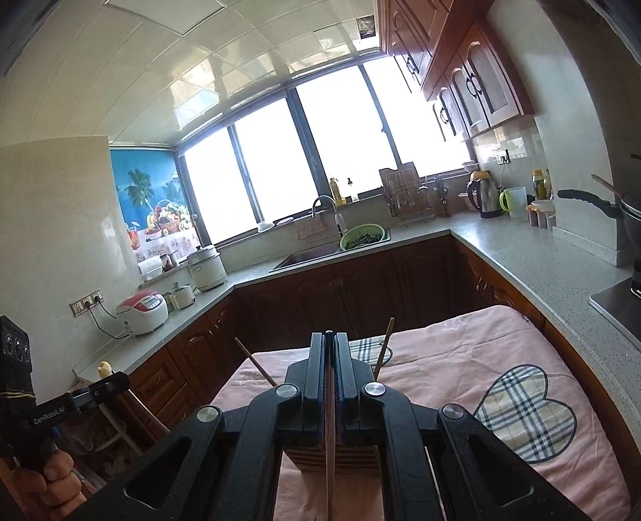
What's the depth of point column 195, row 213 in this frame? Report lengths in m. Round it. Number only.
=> 2.39
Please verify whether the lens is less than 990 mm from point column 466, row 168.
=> No.
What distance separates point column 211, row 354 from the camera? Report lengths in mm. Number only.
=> 1385
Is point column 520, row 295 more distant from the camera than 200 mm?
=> Yes.
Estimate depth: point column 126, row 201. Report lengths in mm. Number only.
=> 1570
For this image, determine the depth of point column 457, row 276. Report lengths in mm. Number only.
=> 1277
